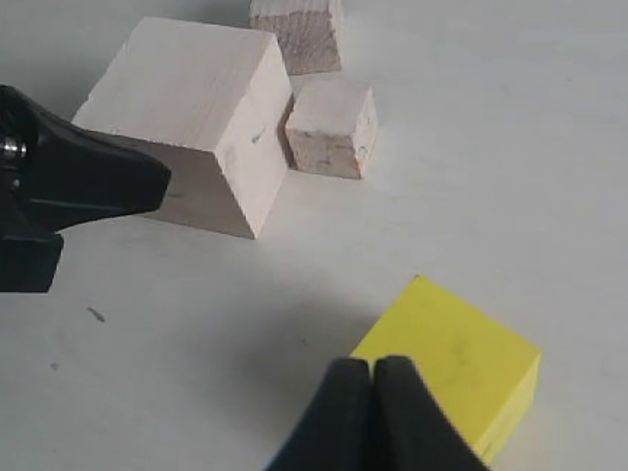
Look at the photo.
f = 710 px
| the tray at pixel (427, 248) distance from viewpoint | not in the image |
